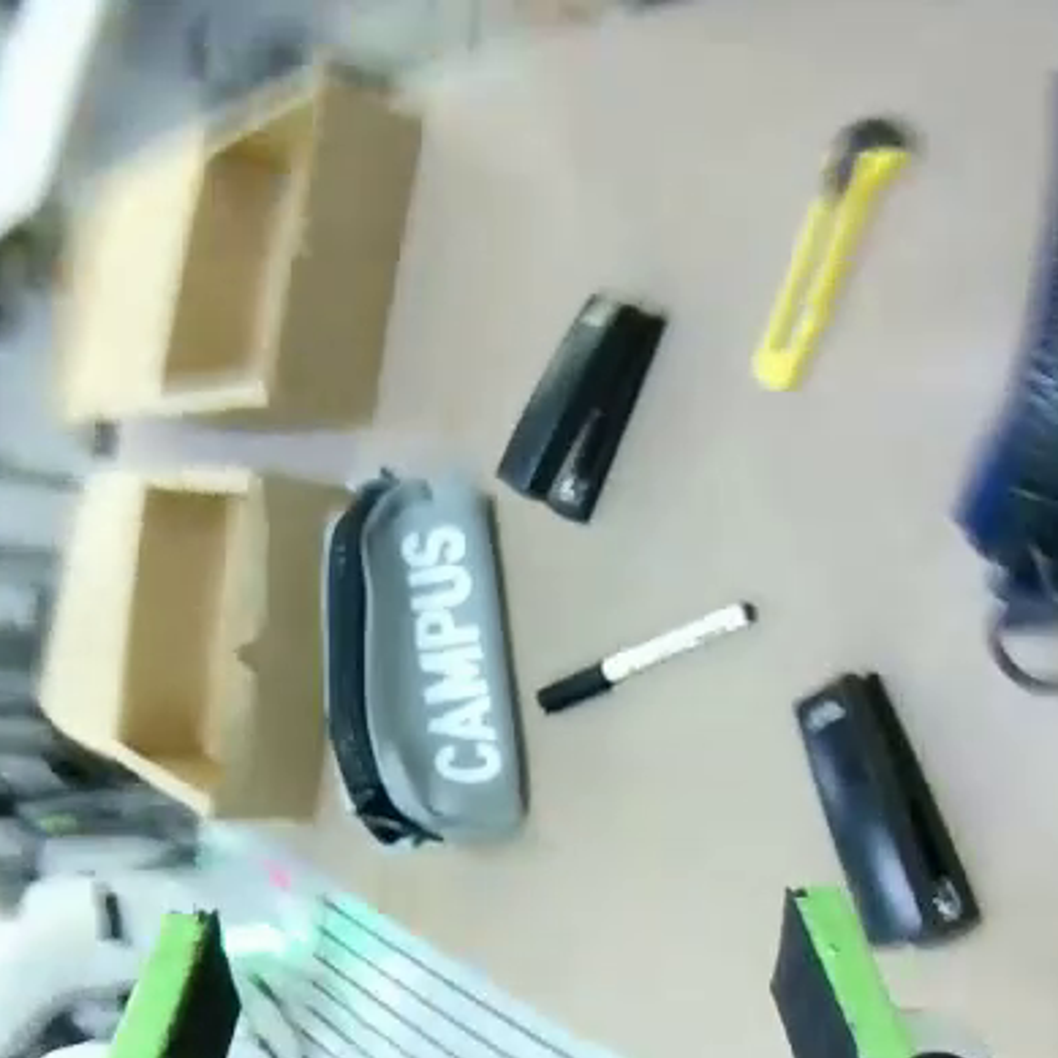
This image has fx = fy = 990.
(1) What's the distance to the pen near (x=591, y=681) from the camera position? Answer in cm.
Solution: 51.5
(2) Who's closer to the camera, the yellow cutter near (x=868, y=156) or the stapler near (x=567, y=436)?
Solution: yellow cutter
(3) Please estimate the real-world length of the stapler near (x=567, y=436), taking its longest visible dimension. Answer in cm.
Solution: 11.1
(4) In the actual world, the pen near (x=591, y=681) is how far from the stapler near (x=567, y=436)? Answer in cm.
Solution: 12.8
